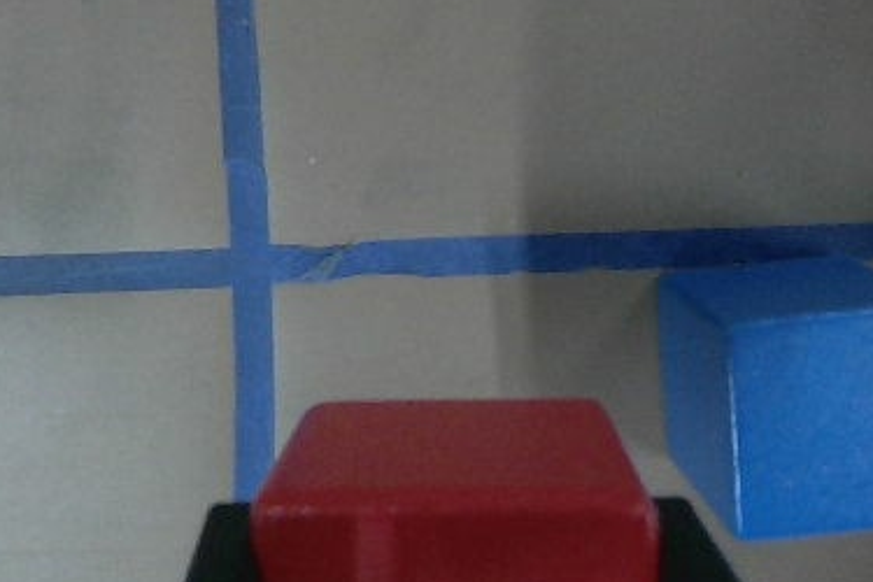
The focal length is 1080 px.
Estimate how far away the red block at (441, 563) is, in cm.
13.3
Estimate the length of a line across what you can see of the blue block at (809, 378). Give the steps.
True span ~ 6.6 cm
Endpoints: (800, 259), (822, 530)
Apparent span = sqrt((822 - 800)**2 + (530 - 259)**2) = 272 px
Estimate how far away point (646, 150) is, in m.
0.27
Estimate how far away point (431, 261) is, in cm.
27.4
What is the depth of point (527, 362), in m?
0.28
